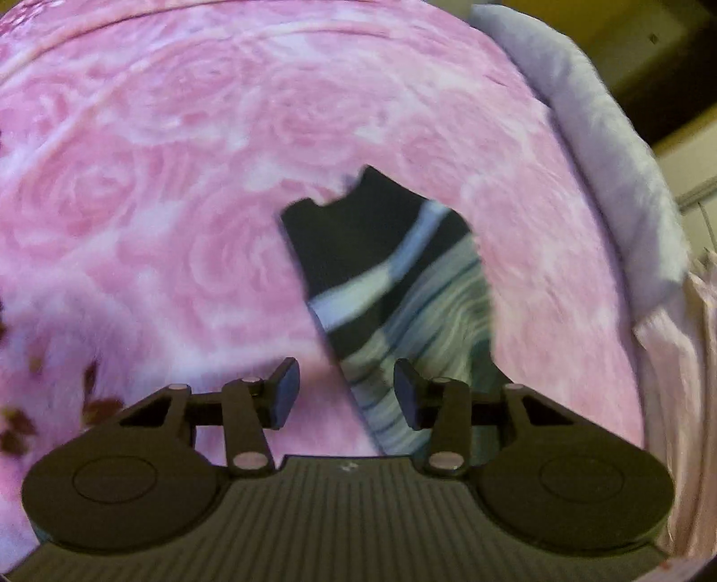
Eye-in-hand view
1. How much distance separates the camera from point (337, 192) (m)? Leave out the unit.
0.182
2. Please report the distance between the lens and point (416, 339). (Unit: m) Leave out the unit.
0.157
3. the depth at point (395, 40) (m)? Leave out the unit.
0.258
4. What distance is point (285, 46) from the camera at (m)? Leave out the unit.
0.192
